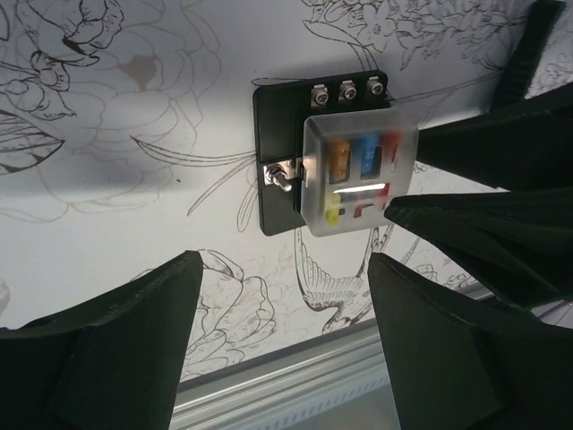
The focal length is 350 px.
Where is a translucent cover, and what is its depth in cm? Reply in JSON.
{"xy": [359, 154], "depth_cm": 16.3}
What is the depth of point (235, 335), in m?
0.26
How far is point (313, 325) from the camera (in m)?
0.30
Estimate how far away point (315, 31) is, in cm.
15.1
